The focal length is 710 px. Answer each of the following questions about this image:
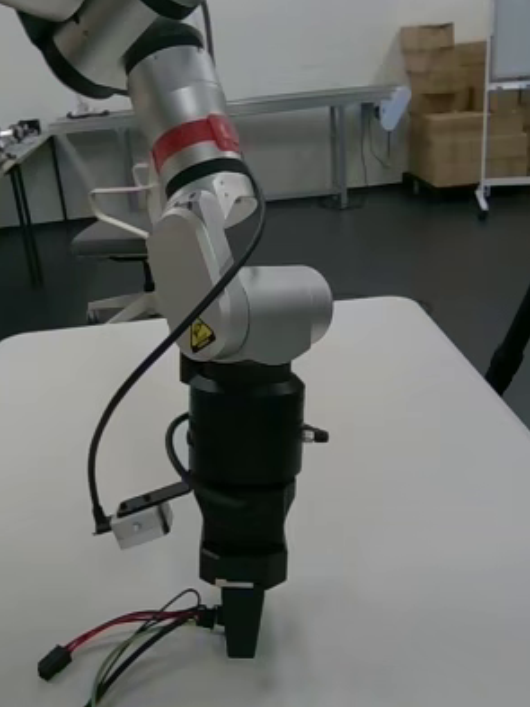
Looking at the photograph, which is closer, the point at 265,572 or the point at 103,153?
the point at 265,572

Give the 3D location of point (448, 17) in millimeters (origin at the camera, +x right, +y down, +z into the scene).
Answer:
(1103, -2031, 4300)

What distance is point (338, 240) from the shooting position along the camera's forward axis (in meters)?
4.020

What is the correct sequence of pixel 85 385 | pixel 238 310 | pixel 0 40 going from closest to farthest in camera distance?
pixel 238 310, pixel 85 385, pixel 0 40

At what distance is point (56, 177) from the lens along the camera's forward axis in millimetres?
4284

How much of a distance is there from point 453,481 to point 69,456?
0.440m

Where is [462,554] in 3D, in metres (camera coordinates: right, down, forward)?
(0.175, 0.179, 0.636)

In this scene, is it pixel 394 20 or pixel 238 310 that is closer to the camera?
pixel 238 310

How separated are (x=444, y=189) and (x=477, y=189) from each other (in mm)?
294

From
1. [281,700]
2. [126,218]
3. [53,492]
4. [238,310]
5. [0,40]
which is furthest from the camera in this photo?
[0,40]

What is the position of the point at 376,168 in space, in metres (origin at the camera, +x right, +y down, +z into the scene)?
(0.728, -1.218, 4.686)

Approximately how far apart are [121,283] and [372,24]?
7.407ft

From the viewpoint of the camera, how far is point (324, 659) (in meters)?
0.539

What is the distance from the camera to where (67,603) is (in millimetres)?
609

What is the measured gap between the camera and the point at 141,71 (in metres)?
0.500

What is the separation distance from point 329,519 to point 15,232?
4166 millimetres

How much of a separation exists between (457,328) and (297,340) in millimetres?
2455

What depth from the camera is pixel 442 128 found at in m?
4.187

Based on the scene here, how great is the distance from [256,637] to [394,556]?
0.173 meters

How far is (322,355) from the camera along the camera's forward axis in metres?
1.052

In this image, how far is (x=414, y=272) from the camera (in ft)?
11.356

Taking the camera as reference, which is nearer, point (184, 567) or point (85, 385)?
point (184, 567)

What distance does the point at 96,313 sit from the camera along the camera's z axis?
3.108 metres
